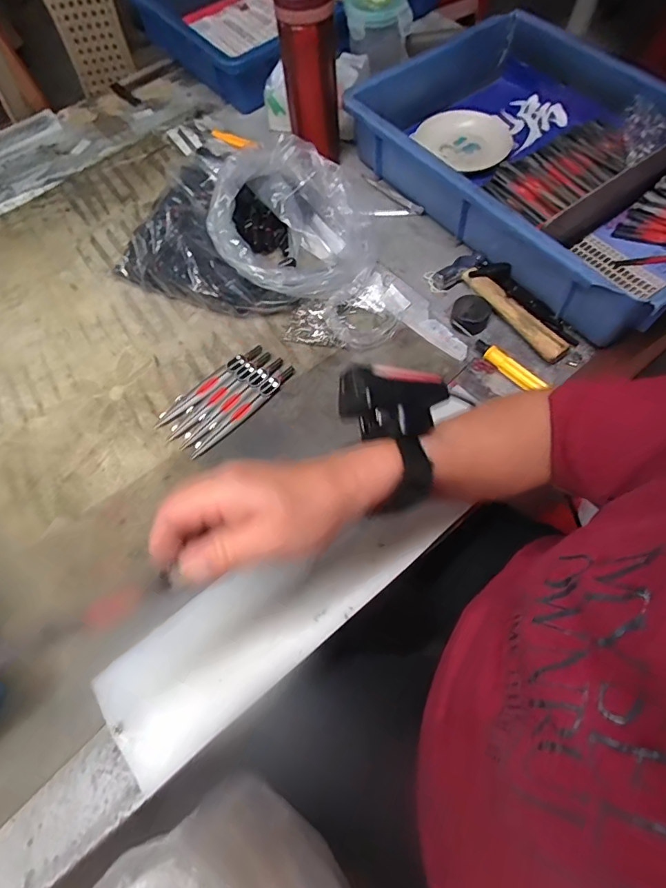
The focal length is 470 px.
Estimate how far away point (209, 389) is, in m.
0.475
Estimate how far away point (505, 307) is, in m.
0.488
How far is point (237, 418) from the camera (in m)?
0.457
